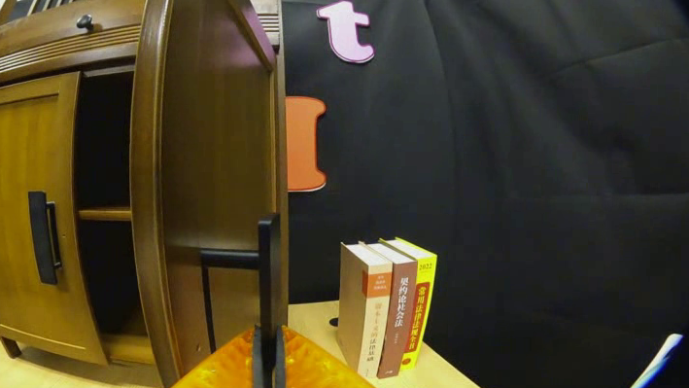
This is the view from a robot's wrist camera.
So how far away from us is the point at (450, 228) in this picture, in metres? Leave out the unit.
1.033

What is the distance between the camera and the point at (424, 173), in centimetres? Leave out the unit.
100.2

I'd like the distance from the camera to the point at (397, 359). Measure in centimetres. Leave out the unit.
49.3

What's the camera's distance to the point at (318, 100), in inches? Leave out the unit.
35.4

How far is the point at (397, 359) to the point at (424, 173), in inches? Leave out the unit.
26.4

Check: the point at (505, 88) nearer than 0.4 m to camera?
no

